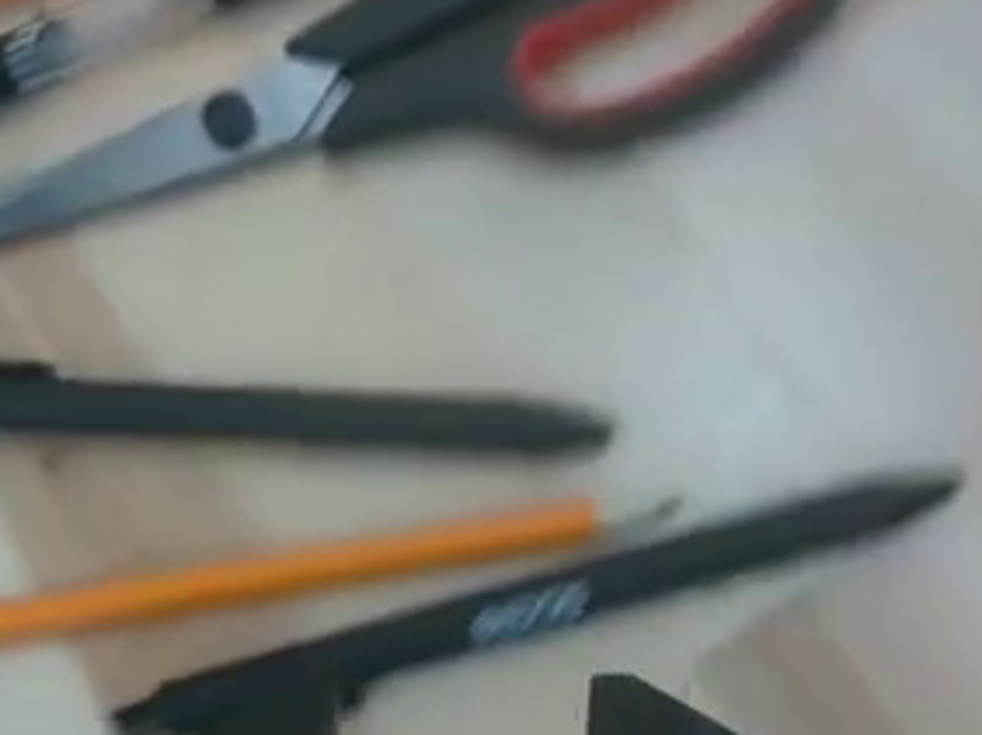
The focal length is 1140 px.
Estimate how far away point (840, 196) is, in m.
0.201
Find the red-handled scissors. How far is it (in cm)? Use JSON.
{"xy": [437, 53], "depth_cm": 20.9}
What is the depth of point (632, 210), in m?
0.206
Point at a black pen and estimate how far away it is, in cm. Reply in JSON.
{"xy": [538, 604], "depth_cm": 19.2}
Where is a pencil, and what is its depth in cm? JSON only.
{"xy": [172, 593], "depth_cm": 20.0}
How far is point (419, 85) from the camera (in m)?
0.209
